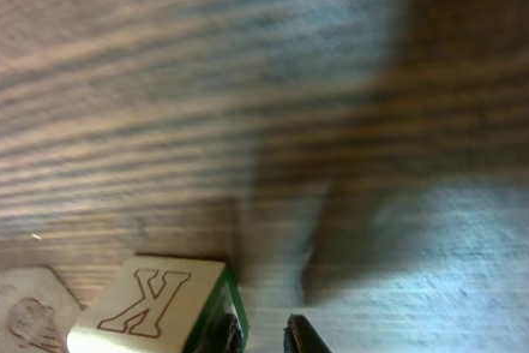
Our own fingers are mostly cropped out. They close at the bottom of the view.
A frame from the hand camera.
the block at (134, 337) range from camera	8 cm
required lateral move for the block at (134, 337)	left
